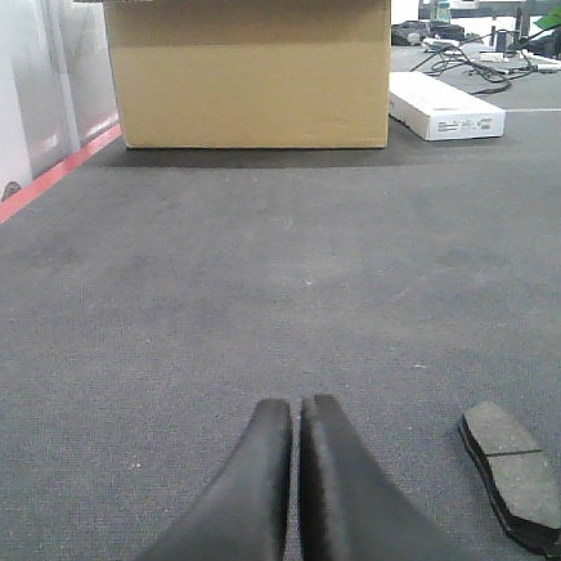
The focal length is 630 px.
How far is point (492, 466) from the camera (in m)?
0.340
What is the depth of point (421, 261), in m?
0.623
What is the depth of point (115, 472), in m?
0.357
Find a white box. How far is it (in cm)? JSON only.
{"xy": [432, 108], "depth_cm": 113.8}
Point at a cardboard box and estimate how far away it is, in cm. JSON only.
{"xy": [218, 73], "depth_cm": 103.1}
